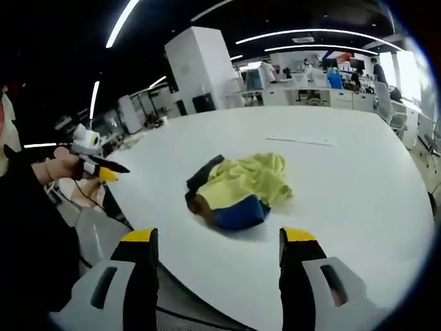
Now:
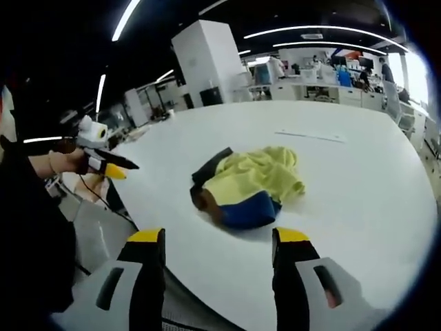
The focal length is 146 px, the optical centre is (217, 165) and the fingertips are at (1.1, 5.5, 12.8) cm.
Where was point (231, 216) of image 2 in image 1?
[223, 219]
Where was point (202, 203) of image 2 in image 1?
[197, 208]
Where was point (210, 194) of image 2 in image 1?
[204, 199]
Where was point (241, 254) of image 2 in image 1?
[234, 254]
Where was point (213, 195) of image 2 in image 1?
[206, 200]
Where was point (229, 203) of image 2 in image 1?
[222, 206]
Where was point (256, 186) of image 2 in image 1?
[246, 191]
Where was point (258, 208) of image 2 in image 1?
[248, 211]
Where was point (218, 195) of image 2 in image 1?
[211, 200]
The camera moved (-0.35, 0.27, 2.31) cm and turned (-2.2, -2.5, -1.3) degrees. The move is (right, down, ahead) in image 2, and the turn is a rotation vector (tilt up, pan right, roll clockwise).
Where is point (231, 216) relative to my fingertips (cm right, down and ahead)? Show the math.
Match in image 1: (223, 219)
Lens distortion: small
With the camera's turn undone = (223, 219) rotated by (2.2, 2.5, 1.3) degrees = (228, 213)
Disparity in x = 228 - 231 = -3 px, too small to triangulate
Estimated depth ~ 26.3 cm
Right of the camera ~ 2.5 cm
Down from the camera ~ 9.5 cm
Offset = (right, down, depth) - fingertips = (2.5, 9.5, 26.3) - (1.1, 5.5, 12.8) = (1.4, 4.0, 13.5) cm
Is that point where the fingertips would close? no
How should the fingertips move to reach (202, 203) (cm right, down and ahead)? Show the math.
Match in image 1: (197, 208)
Lens distortion: small
With the camera's turn undone = (197, 208) rotated by (2.2, 2.5, 1.3) degrees = (203, 201)
Disparity in y = 201 - 203 = -2 px, too small to triangulate
Estimated depth ~ 33.3 cm
Right of the camera ~ -3.5 cm
Down from the camera ~ 8.9 cm
Offset = (right, down, depth) - fingertips = (-3.5, 8.9, 33.3) - (1.1, 5.5, 12.8) = (-4.6, 3.4, 20.5) cm
Is that point where the fingertips would close? no
